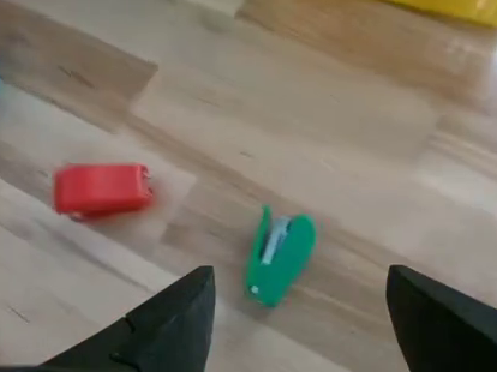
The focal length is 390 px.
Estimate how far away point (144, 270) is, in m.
0.174
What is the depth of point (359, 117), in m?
0.192
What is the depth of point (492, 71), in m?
0.197
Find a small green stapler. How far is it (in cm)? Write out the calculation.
Location: (285, 238)
Endpoints: (266, 305), (291, 219)
Size in the image = √((291 − 266)² + (305 − 219)²) = 90 px
Physical size ≈ 3.6 cm
Depth = focal length × physical size / size in the image = 390 × 3.6 / 90 = 15.6 cm
